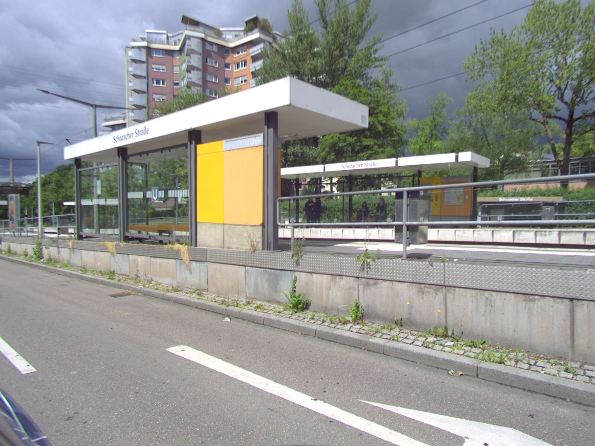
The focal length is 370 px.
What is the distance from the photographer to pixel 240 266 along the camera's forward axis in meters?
6.75

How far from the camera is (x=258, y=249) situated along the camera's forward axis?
6433 mm

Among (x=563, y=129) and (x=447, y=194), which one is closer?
(x=447, y=194)

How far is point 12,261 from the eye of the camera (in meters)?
16.7

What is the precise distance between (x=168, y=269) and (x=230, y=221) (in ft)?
8.29

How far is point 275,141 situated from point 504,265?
153 inches

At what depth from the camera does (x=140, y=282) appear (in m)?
8.81

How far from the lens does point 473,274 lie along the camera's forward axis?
403 cm

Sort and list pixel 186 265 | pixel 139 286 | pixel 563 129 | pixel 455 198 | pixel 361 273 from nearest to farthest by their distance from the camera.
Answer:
pixel 361 273 → pixel 186 265 → pixel 139 286 → pixel 455 198 → pixel 563 129

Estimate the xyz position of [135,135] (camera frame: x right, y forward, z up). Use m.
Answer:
(-4.04, 9.30, 2.11)

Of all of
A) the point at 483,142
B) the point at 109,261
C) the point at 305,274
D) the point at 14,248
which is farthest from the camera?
the point at 483,142

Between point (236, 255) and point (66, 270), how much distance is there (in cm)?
818

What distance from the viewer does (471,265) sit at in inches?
160

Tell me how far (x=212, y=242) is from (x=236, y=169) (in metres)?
1.54

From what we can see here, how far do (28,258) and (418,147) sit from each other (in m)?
55.4

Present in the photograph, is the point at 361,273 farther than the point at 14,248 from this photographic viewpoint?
No

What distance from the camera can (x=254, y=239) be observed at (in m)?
6.51

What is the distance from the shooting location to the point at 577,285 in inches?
134

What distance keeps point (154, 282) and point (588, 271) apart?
819 cm

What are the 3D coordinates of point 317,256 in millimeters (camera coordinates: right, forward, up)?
(292, 5503, -478)

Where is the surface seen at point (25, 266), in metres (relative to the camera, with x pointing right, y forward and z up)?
(-10.73, 14.78, -1.66)

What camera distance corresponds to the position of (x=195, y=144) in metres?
7.70

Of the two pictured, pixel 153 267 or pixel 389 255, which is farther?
pixel 153 267
